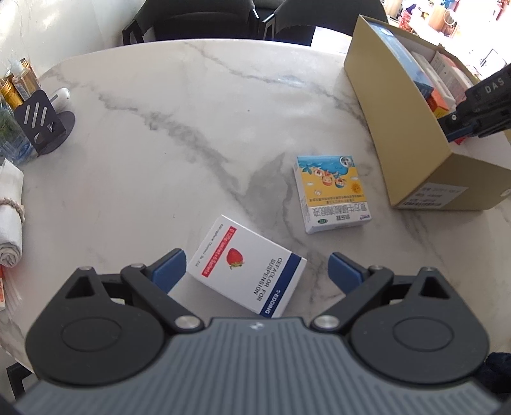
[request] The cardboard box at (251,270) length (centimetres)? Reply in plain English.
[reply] The longest measurement of the cardboard box at (251,270) is around 8.4 cm.
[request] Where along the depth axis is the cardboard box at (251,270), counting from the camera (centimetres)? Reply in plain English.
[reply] The image puts the cardboard box at (251,270) at a depth of 18.3 cm.
